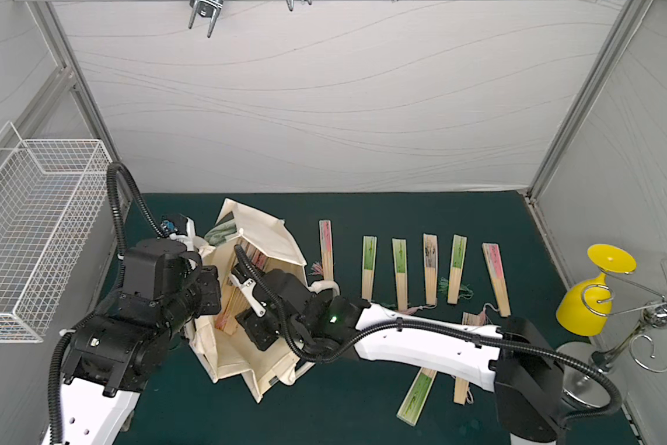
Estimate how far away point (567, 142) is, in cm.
111.4
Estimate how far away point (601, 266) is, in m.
0.74
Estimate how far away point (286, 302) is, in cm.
58.8
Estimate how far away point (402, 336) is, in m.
0.54
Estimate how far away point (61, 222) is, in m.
0.65
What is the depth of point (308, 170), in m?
1.14
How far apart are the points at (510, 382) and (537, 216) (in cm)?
94.0
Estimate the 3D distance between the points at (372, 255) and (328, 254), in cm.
11.2
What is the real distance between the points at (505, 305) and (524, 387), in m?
0.60
